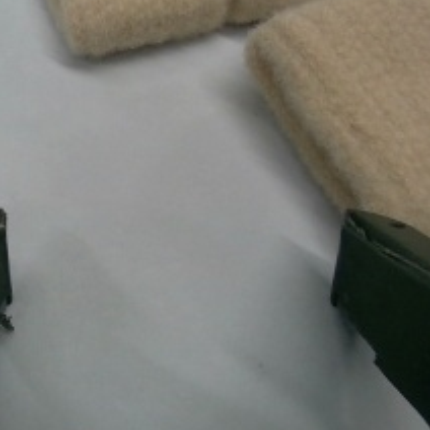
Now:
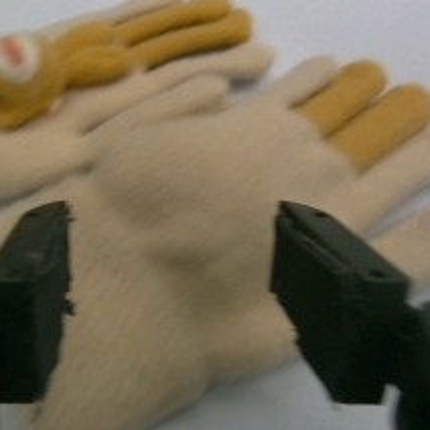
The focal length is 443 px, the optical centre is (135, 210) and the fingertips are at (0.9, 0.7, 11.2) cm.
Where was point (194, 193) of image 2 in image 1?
out of view
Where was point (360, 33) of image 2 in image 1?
out of view
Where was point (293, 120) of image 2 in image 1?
out of view
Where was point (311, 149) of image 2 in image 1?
out of view
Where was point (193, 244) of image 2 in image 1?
out of view
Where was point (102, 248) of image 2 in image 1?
out of view
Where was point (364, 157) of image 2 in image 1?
out of view
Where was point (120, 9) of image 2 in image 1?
out of view
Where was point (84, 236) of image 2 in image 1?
[421, 25]
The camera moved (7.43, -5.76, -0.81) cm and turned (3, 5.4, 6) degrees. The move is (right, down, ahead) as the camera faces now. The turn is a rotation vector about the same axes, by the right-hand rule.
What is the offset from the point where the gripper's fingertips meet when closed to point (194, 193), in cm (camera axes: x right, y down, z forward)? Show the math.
Match in image 1: out of view, so can't triangulate
Depth by eye ≈ 13.5 cm
Right of the camera = (x - centre x) × depth / focal length = (194 - 135) × 13.5 / 443 = 1.8 cm
Down from the camera = (y - centre y) × depth / focal length = (193 - 210) × 13.5 / 443 = -0.5 cm
Offset = (right, down, depth) - fingertips = (1.8, -0.5, 13.5) - (0.9, 0.7, 11.2) = (0.9, -1.2, 2.3) cm
Is that point where the fingertips would close? no
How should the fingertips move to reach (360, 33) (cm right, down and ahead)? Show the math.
Match in image 1: out of view, so can't triangulate
Depth by eye ≈ 23.2 cm
Right of the camera ≈ 11.9 cm
Down from the camera ≈ -9.4 cm
Offset = (right, down, depth) - fingertips = (11.9, -9.4, 23.2) - (0.9, 0.7, 11.2) = (11.0, -10.1, 12.0) cm
Is that point where the fingertips would close? no
